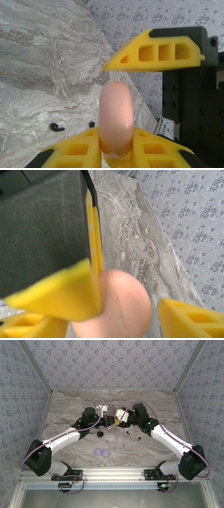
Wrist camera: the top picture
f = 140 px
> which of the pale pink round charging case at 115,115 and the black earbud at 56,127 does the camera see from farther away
black earbud
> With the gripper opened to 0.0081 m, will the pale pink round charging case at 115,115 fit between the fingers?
no
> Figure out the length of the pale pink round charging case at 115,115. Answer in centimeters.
4.3
